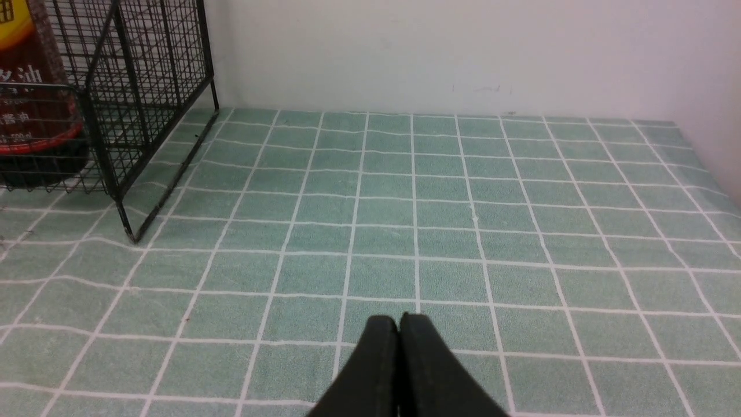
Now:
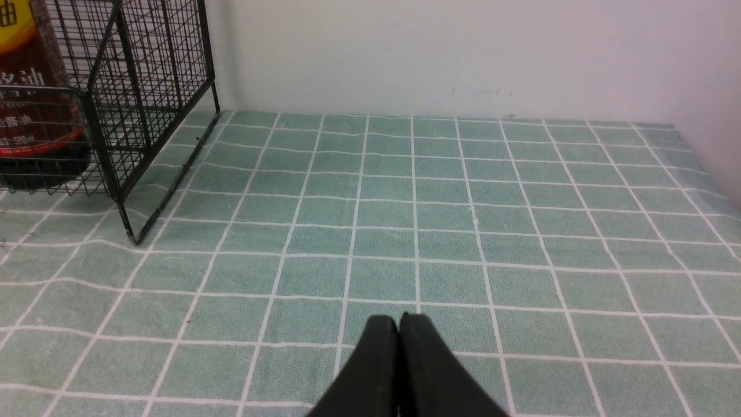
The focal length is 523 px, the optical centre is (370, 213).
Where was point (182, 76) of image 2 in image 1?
[180, 74]
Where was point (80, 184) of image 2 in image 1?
[78, 182]
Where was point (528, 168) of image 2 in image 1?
[528, 166]
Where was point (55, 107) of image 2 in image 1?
[53, 104]
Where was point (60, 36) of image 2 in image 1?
[58, 33]
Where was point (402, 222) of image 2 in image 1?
[401, 220]
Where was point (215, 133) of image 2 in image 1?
[214, 130]
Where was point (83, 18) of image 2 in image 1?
[81, 15]
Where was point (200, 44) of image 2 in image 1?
[199, 41]
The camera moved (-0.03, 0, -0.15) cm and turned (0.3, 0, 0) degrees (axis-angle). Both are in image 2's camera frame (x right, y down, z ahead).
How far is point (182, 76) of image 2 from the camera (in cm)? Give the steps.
Match in image 1: (180, 74)
Lens distortion: small
With the camera's turn undone = (180, 74) rotated by (-0.3, 0, 0) degrees = (180, 77)
Disparity in x = 180 - 182 = -2 px, too small to triangulate
Estimated depth ~ 51.5 cm
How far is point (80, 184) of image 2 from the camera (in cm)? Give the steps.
Match in image 1: (78, 182)
Lens distortion: small
With the camera's turn undone = (78, 182) rotated by (-0.3, 0, 0) degrees = (78, 185)
Disparity in x = 78 - 80 = -2 px, too small to triangulate
Estimated depth ~ 42.4 cm
